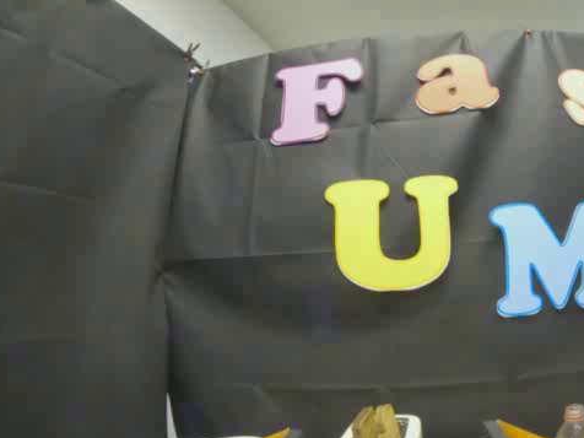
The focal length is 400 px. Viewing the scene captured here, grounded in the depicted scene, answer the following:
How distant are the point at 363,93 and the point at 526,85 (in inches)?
19.93

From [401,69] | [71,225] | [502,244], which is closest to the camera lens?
[502,244]

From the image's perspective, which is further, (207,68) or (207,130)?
(207,68)

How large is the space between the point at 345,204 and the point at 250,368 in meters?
0.576

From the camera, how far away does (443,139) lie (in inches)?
39.74

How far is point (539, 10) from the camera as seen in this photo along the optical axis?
2.031 meters

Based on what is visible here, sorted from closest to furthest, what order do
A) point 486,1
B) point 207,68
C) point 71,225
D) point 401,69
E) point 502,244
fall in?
point 502,244, point 71,225, point 401,69, point 207,68, point 486,1

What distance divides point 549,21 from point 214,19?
2.504 meters

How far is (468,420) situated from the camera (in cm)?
74.7

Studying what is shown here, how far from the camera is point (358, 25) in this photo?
2.859 meters

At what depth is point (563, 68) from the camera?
91.3 centimetres

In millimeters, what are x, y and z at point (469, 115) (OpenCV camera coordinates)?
(484, -347, 998)

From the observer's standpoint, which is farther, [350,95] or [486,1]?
[486,1]

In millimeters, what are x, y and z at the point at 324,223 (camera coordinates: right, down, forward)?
(88, 15, 1062)

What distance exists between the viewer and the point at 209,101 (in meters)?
1.442

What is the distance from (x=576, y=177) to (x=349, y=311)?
71.9cm

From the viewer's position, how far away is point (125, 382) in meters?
0.989

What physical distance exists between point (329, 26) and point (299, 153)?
2.411 m

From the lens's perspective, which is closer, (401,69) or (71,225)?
(71,225)

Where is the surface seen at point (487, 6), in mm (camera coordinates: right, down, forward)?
(1282, -1834, 2224)

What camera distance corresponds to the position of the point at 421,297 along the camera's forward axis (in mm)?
894

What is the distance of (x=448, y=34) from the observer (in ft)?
3.717

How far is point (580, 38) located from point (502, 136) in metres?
0.583
